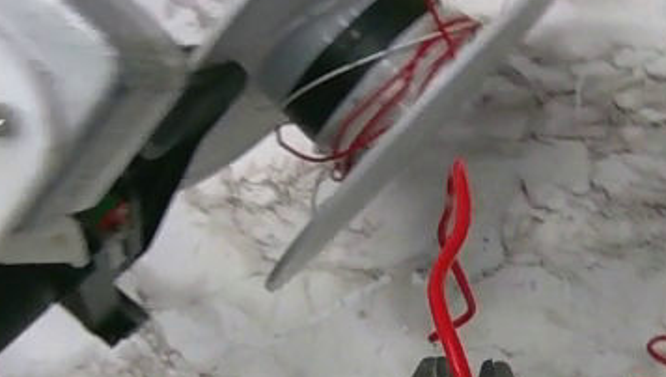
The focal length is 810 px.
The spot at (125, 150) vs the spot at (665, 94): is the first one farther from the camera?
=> Nope
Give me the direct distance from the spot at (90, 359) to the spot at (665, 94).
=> Roughly 16.4 in in a straight line.
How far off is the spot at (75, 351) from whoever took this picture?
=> It's about 23.5 in away.
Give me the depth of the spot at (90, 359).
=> It's about 23.1 in away.
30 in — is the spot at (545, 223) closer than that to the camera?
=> Yep
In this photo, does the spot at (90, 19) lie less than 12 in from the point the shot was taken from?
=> Yep
